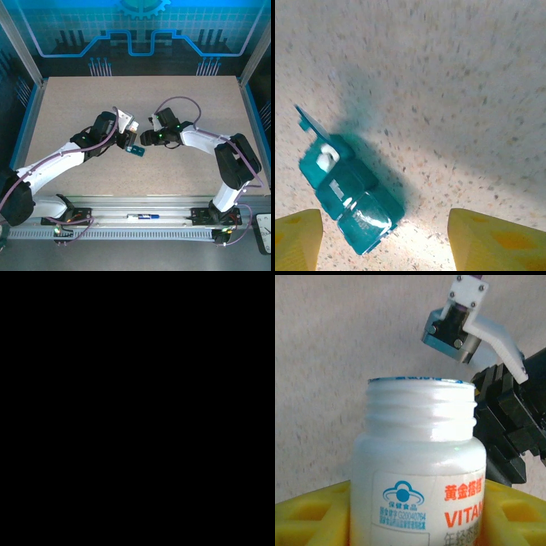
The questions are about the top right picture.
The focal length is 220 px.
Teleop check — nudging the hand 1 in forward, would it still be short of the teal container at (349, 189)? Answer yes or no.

yes

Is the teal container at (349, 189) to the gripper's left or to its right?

left

